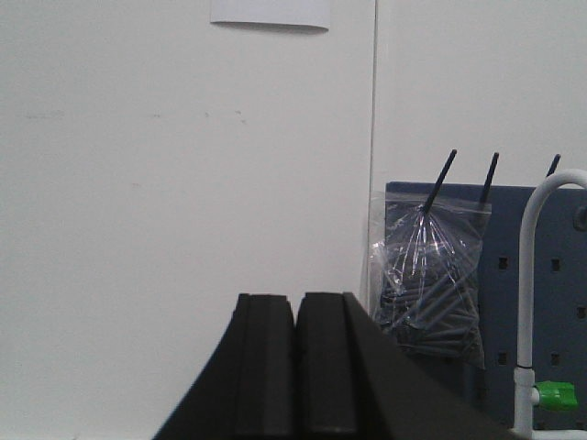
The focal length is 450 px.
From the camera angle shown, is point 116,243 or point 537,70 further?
point 537,70

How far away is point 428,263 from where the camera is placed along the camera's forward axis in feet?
2.422

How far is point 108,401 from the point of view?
0.748 meters

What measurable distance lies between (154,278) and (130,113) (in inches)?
11.08

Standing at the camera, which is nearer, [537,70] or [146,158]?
[146,158]

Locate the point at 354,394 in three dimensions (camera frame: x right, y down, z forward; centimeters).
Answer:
(1.1, 3.3, 8.0)

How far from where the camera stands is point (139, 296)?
75.9cm

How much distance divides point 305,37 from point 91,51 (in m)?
0.365

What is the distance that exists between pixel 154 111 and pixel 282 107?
219mm

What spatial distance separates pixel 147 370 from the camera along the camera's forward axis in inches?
29.71

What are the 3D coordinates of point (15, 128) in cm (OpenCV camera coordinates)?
(-45.8, -12.6, 75.7)

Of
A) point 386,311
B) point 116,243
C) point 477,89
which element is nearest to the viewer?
point 386,311

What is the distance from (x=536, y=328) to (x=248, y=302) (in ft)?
2.666

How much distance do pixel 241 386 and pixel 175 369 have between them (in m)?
0.745

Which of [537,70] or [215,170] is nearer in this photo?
[215,170]

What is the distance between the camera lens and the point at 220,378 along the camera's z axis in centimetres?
8.1

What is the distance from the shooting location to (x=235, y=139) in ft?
2.579

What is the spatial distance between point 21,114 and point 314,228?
52.3 cm

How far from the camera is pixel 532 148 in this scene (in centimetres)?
82.5

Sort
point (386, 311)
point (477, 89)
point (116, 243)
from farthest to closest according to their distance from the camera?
point (477, 89)
point (116, 243)
point (386, 311)

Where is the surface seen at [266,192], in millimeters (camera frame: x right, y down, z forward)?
(-46, -21, 786)

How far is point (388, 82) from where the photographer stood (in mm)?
811

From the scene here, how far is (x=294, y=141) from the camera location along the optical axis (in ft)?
2.609
